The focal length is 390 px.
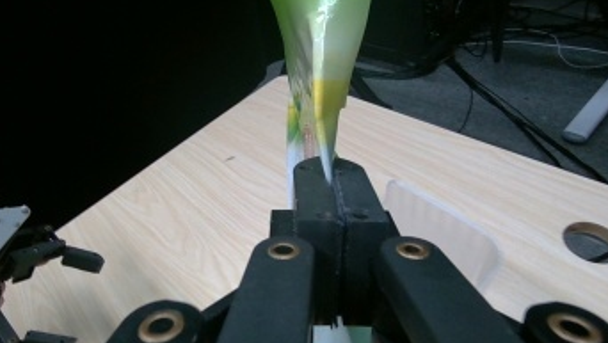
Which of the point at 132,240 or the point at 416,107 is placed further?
the point at 416,107

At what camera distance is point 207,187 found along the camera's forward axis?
1.822ft

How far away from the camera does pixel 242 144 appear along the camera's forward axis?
60.9 centimetres

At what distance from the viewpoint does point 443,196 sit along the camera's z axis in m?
0.465

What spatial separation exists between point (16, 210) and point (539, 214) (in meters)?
0.513

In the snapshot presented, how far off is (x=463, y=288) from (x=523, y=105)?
1645 mm

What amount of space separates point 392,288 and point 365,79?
1.833 meters

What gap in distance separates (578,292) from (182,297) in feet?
1.299

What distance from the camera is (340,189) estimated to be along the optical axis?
3.61 inches

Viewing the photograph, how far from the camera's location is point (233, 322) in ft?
0.182

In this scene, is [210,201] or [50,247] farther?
[210,201]

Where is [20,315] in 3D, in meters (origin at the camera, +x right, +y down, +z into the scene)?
(-0.345, 0.175, 0.457)

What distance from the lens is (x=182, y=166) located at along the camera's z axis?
1.976 feet

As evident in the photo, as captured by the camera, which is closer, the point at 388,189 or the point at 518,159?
the point at 388,189

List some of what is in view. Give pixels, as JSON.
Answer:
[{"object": "bag", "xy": [322, 59]}]

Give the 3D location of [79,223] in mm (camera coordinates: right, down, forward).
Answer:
(-329, 75, 554)

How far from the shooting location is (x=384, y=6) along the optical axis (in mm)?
1687

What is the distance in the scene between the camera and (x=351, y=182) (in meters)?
0.096
